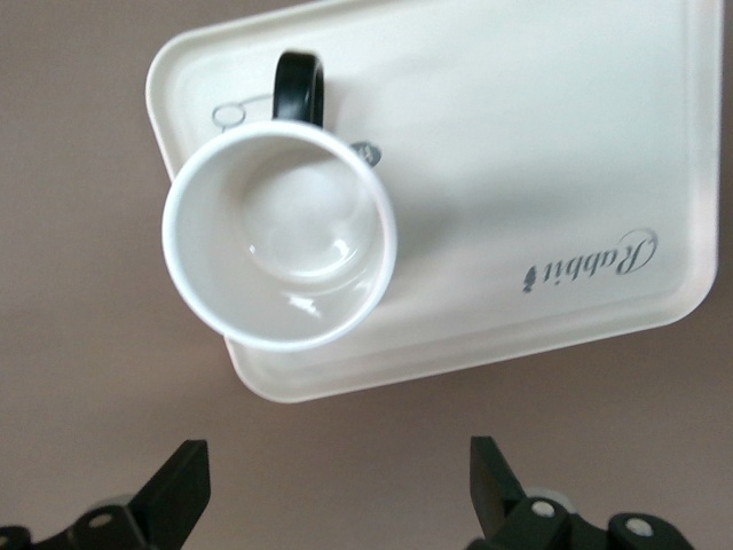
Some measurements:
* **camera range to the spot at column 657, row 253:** 0.28 m.
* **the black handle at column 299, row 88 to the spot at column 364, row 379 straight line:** 0.19 m.
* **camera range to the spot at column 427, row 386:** 0.30 m.
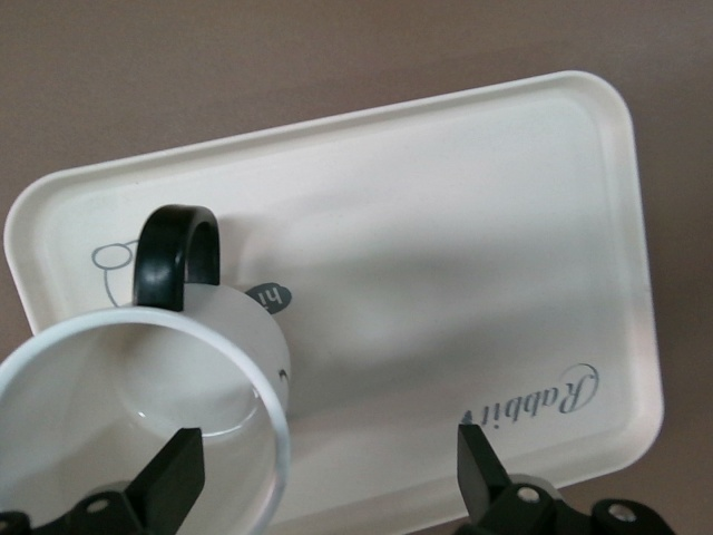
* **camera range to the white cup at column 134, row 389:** 0.22 m.
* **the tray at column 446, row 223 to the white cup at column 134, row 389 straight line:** 0.18 m.
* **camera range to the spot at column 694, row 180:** 0.24 m.
